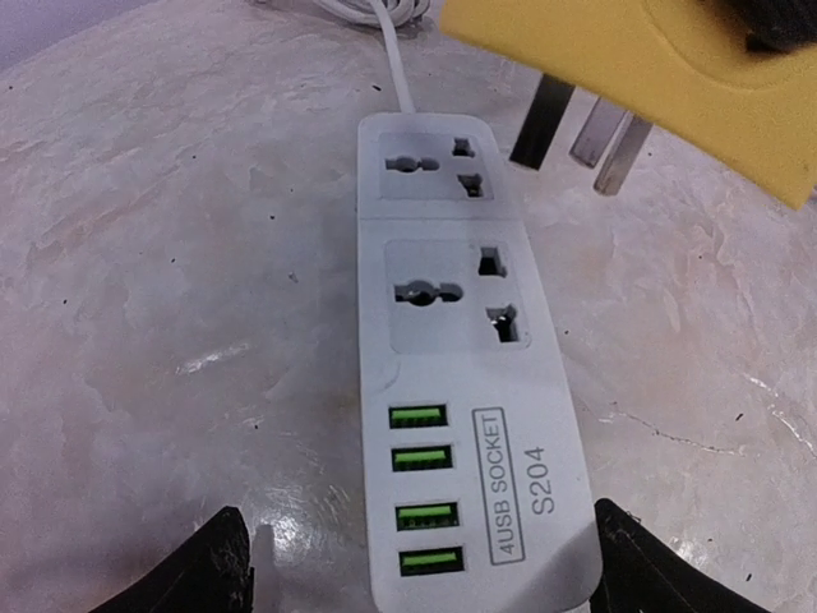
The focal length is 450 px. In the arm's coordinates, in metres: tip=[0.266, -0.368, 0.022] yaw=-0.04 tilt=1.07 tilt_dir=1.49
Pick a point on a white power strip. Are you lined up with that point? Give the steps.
White power strip: pixel (480, 517)
Where the gripper would land if it went straight down: (415, 530)
Gap right in the picture ≈ 0.012 m
Gap up in the picture ≈ -0.001 m
Picture right, in the arm's axes = (cos(yaw), sin(yaw)) = (cos(-0.04), sin(-0.04)) = (0.999, -0.040)
Picture up, in the arm's axes = (-sin(yaw), cos(yaw)) = (0.040, 0.999)
Move = gap right × picture right + gap up × picture up = 0.012 × (0.999, -0.040) + (-0.001) × (0.040, 0.999) = (0.012, -0.001) m
Target = tip + move = (0.266, -0.368) + (0.012, -0.001) = (0.278, -0.369) m
Length of the move = √(0.012² + (-0.001)²) = 0.012 m
Lined up (within 0.02 m)? 0.012 < 0.02, so yes
